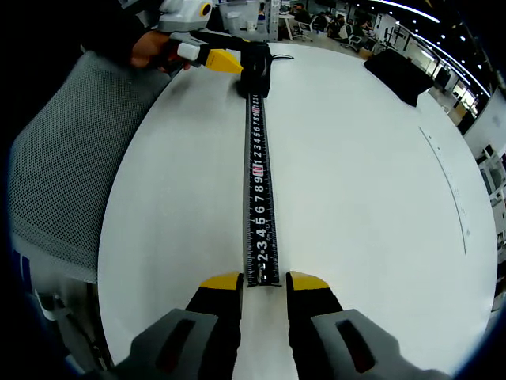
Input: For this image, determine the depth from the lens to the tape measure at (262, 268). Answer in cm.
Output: Depth: 12 cm.
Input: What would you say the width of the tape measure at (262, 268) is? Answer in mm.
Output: 22 mm
